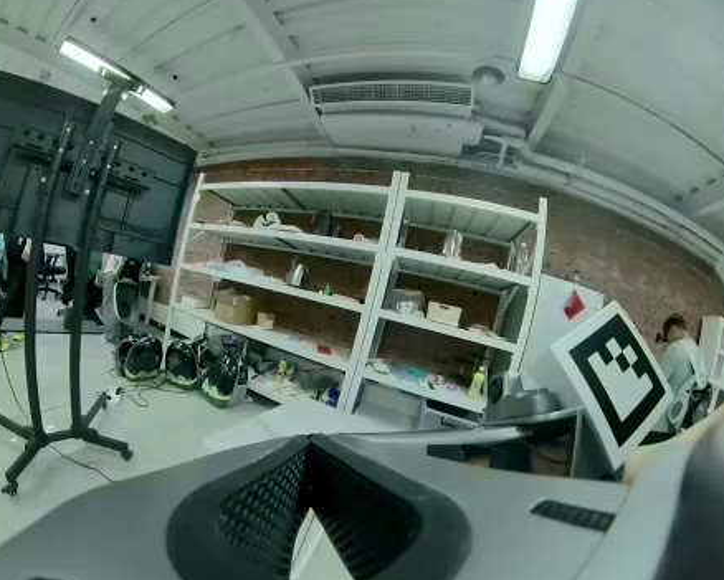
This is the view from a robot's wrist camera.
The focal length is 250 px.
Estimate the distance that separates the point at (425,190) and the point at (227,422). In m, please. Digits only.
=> 2.64
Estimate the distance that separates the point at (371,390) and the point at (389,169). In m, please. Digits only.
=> 2.15
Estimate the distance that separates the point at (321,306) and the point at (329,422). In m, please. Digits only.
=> 1.31
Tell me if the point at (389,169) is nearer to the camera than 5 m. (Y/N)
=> Y
